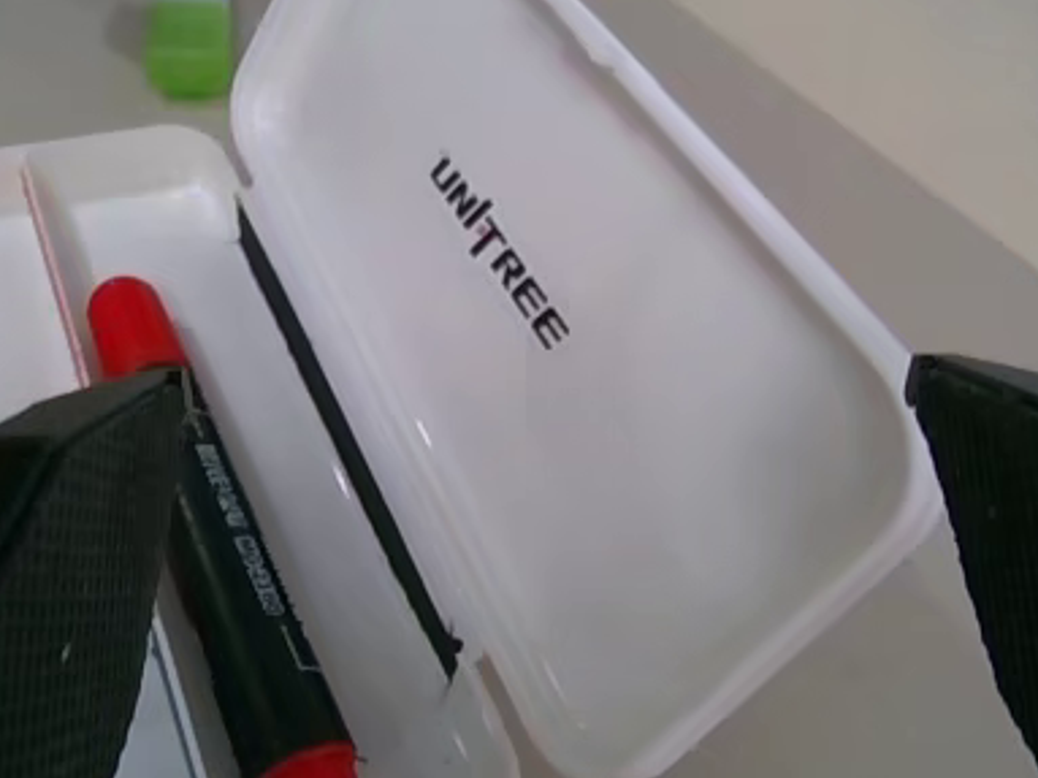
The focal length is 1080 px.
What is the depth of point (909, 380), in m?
0.10
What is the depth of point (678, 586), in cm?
15.5
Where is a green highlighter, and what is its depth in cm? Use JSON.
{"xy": [191, 50], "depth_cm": 31.9}
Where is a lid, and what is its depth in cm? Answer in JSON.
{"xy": [624, 407], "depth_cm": 17.0}
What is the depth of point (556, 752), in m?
0.17
